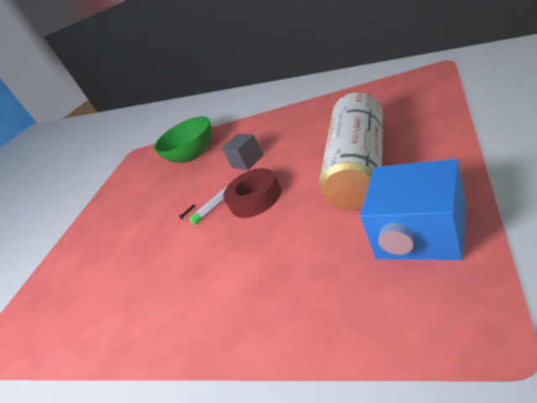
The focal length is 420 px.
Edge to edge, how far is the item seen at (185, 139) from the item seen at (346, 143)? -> around 19 cm
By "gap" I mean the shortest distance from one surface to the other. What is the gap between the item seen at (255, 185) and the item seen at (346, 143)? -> around 6 cm
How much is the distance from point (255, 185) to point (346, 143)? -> around 13 cm
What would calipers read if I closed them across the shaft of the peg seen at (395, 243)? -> around 2 cm
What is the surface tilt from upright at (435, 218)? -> around 0°
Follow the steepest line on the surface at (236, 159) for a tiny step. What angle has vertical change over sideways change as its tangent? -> around 90°
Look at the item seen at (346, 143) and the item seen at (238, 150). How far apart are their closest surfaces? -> around 10 cm
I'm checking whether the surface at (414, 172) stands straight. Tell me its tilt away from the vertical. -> around 90°
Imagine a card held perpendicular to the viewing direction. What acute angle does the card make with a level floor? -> around 57°
